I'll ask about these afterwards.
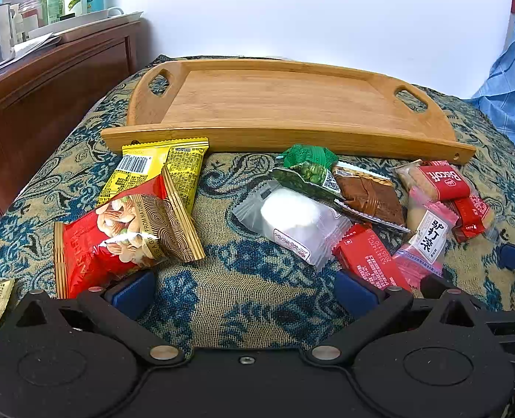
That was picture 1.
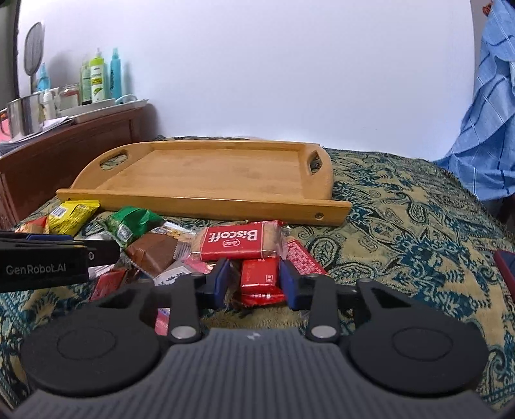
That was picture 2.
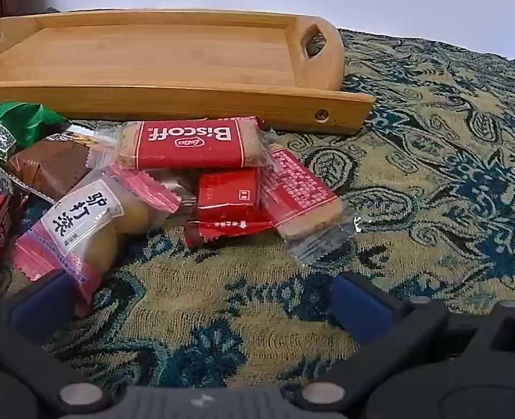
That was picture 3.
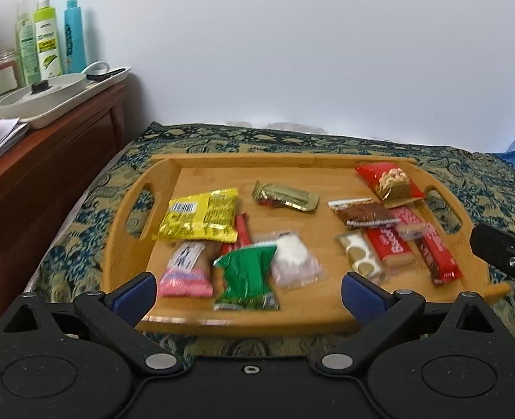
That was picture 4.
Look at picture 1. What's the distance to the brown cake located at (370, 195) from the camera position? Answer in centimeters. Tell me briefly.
17.8 centimetres or so.
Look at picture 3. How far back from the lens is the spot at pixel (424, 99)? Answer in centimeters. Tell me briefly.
It's 32.5 centimetres away.
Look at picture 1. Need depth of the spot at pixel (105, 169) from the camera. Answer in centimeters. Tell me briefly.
Maybe 21.9 centimetres.
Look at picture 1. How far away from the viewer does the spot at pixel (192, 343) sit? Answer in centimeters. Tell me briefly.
It's roughly 12.4 centimetres from the lens.
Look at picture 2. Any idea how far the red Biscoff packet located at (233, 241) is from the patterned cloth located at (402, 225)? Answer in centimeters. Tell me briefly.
Close to 19.4 centimetres.
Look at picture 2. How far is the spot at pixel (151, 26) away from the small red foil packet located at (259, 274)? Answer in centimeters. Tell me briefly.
~81.4 centimetres
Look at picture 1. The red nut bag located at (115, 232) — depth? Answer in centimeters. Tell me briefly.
That's 12.6 centimetres.
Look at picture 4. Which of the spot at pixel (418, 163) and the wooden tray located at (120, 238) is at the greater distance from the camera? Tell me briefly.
The spot at pixel (418, 163) lies farther out.
